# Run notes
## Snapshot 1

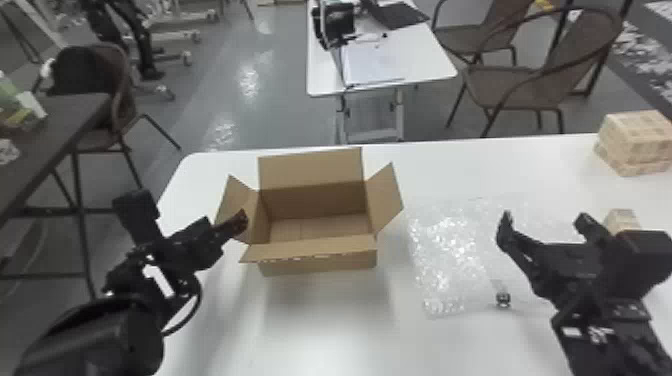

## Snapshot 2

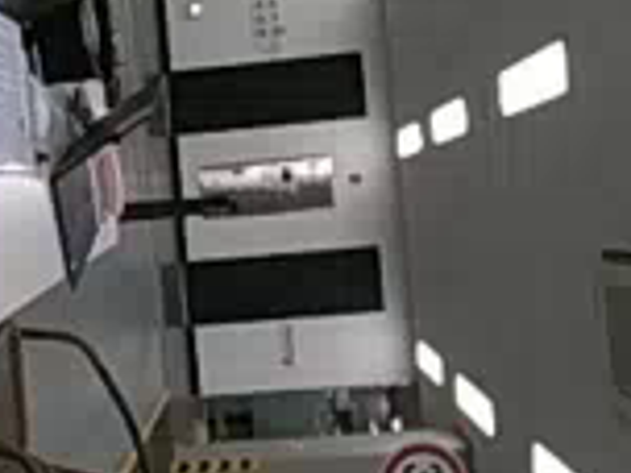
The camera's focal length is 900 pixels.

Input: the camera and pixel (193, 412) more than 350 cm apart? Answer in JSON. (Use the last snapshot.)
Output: {"answer": true}
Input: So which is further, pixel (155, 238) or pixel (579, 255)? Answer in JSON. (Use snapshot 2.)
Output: {"answer": "pixel (155, 238)"}
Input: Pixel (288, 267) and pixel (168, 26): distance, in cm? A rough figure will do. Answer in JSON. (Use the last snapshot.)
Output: {"answer_cm": 226}
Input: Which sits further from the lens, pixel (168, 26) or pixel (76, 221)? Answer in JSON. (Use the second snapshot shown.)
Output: {"answer": "pixel (168, 26)"}
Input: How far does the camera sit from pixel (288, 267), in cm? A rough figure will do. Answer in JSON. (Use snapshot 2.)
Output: {"answer_cm": 774}
